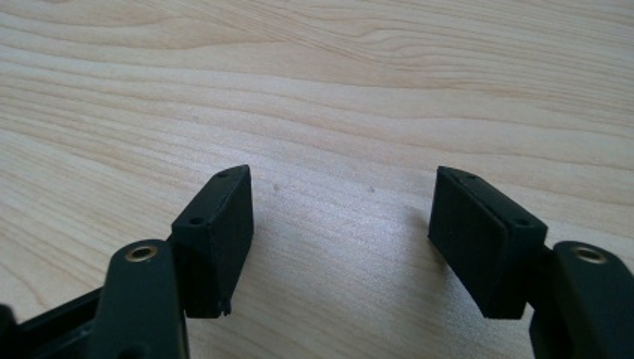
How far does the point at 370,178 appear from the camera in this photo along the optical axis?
0.387ft

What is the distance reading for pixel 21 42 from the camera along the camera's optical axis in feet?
0.502

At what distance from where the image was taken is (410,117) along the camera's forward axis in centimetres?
13.2

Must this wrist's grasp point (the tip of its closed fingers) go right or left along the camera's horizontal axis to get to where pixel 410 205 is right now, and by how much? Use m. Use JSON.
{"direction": "right", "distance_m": 0.024}

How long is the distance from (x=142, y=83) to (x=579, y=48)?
7.92 inches

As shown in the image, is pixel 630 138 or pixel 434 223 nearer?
pixel 434 223

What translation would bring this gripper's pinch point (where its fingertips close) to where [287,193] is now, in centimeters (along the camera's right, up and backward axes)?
(-1.9, 0.1, -0.2)

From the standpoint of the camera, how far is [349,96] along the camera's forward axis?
137mm

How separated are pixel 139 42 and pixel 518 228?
0.170m

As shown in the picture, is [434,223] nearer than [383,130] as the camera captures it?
Yes

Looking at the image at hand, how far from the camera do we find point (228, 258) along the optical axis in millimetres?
73

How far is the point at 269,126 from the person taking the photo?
0.129m

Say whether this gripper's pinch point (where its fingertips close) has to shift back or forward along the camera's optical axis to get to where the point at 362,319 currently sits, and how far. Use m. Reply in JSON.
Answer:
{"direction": "back", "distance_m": 0.017}

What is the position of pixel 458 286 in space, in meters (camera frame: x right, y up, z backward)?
(0.044, -0.033, -0.100)

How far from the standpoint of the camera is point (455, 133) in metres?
0.128

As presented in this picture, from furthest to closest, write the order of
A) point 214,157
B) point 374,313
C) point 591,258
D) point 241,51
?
point 241,51 > point 214,157 > point 374,313 > point 591,258

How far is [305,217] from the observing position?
0.110 m

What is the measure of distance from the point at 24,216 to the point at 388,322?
125mm

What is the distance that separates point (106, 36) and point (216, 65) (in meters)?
0.059

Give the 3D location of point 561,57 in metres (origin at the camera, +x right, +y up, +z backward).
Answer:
(0.114, 0.056, -0.150)

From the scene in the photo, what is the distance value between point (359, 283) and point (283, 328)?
2.6cm

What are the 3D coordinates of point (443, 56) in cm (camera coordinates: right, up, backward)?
(5.9, 5.7, -14.9)

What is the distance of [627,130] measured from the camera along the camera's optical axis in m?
0.129

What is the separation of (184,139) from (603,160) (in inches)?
6.30

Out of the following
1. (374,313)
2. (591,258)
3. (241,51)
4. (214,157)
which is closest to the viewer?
(591,258)

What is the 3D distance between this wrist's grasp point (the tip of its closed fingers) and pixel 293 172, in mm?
20
